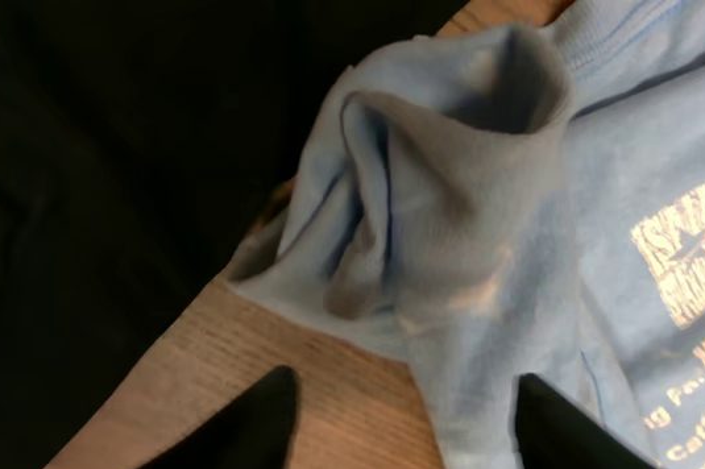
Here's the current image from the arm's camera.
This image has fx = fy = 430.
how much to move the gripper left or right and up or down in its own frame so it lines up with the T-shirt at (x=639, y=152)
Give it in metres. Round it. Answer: The alignment correction needed for the T-shirt at (x=639, y=152) in the tool frame is 0.08 metres to the right and 0.03 metres up.
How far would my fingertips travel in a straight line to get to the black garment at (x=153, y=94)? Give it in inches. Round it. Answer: Looks like 4 inches.
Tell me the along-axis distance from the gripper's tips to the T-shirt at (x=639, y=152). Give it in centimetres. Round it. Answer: 8 centimetres along the approach axis.
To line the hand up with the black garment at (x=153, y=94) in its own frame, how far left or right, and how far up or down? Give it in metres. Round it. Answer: You'd move 0.07 metres to the left and 0.06 metres up.
